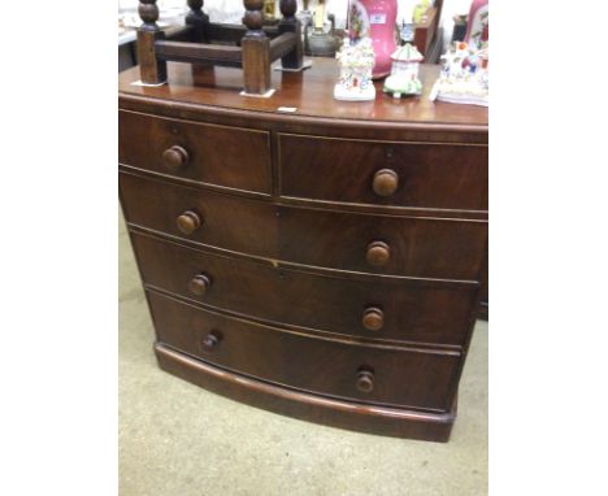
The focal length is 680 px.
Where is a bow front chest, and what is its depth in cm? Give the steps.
Position in the image: (309, 242)
Edges: (120, 86), (460, 369)
Apparent span = √((460 - 120)² + (369 - 86)²) = 442 px
Actual span ≈ 126.2 cm
Depth = focal length · actual span / apparent span = 680 · 126.2 / 442 = 194.2 cm
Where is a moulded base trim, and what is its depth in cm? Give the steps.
Position in the image: (308, 403)
Edges: (160, 366), (448, 436)
Apparent span = √((448 - 160)² + (436 - 366)²) = 296 px
Actual span ≈ 101.1 cm
Depth = focal length · actual span / apparent span = 680 · 101.1 / 296 = 232.3 cm
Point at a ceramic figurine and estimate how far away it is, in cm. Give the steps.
Position in the image: (464, 77)
Edges: (455, 103), (472, 49)
Apparent span = √((472 - 455)² + (103 - 49)²) = 57 px
Actual span ≈ 14.5 cm
Depth = focal length · actual span / apparent span = 680 · 14.5 / 57 = 173.0 cm
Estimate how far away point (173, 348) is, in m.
2.469
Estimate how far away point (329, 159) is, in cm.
173.4
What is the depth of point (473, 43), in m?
1.766
